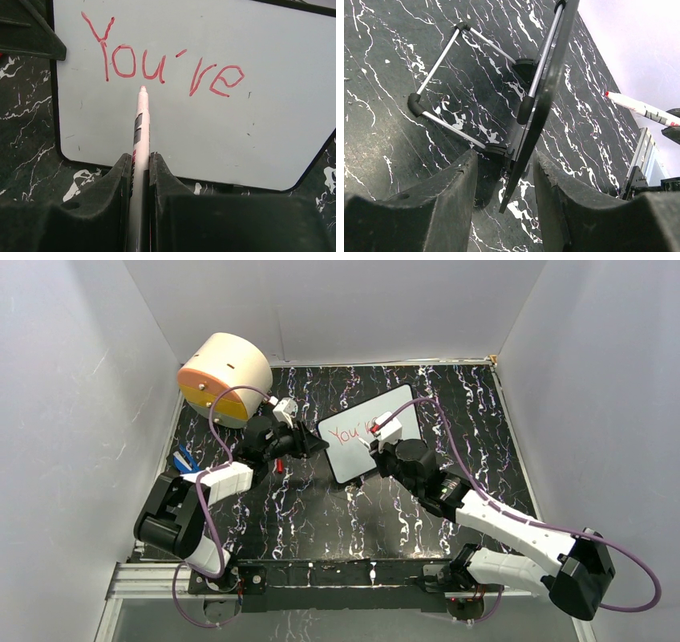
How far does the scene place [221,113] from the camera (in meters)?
0.262

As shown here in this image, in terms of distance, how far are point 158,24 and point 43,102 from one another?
0.698 feet

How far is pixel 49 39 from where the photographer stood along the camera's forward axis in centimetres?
20.5

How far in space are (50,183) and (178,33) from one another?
23.2 centimetres

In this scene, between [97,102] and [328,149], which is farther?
[328,149]

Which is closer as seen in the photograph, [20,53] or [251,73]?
[20,53]

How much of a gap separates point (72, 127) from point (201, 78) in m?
0.146

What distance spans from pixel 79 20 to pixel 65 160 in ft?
0.542

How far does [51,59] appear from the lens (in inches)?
8.86

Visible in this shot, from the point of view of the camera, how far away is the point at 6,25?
0.186 metres

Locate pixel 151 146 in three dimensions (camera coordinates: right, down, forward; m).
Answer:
(-0.019, 0.023, 0.285)

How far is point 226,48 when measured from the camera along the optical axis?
224mm

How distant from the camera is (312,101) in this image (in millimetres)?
254

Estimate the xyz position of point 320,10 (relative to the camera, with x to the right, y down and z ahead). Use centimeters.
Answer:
(12.2, -9.2, 20.9)

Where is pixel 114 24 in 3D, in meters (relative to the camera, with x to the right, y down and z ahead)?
(-0.045, -0.085, 0.210)

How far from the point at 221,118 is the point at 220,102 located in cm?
1.9

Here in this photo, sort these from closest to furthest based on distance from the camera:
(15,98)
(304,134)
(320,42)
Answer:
(320,42), (304,134), (15,98)

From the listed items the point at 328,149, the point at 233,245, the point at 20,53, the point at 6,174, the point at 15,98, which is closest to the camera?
the point at 233,245

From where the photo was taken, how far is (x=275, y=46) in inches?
8.81

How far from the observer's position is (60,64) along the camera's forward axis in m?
0.229

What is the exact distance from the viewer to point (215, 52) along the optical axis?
226mm

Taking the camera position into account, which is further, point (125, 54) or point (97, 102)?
point (97, 102)

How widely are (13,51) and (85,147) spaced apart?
127 millimetres
